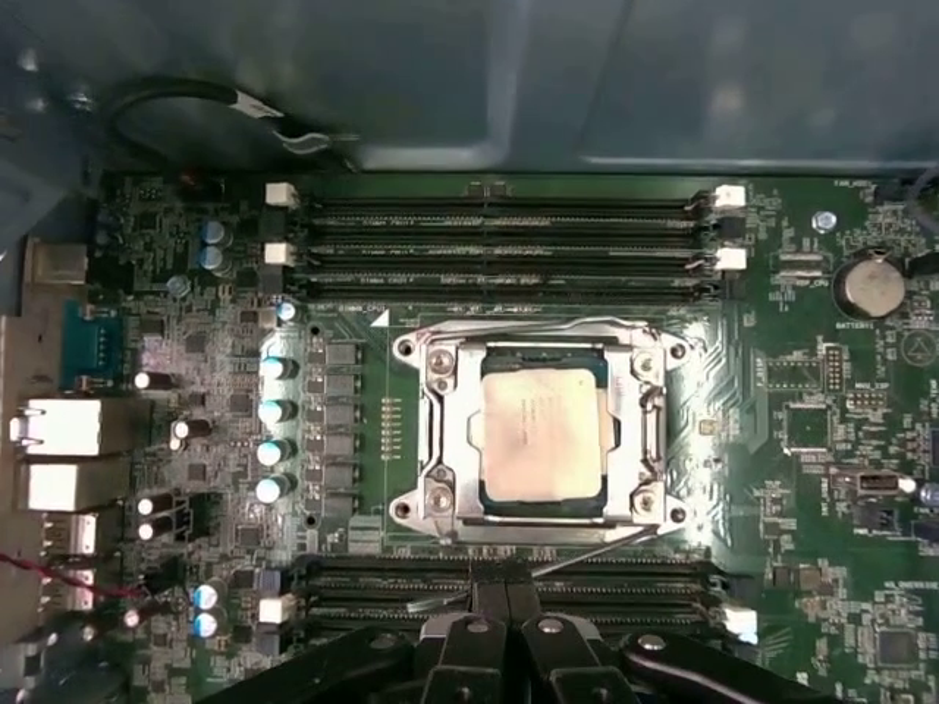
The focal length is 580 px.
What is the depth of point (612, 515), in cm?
19.2
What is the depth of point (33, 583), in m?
0.181
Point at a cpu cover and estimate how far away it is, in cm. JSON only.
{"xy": [634, 442], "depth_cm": 19.4}
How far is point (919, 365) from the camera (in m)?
0.200
